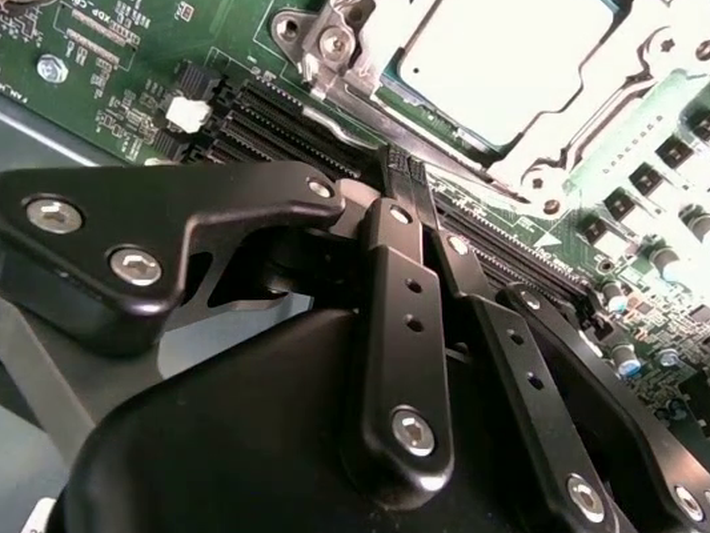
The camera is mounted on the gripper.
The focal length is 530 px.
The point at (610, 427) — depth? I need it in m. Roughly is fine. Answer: 0.10 m
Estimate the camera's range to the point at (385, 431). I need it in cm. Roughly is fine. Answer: 7 cm
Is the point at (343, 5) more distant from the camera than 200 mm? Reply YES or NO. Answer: NO
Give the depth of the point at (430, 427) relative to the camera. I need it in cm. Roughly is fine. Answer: 7 cm
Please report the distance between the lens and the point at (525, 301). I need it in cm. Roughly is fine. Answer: 13 cm
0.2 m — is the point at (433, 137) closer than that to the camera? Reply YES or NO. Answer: YES
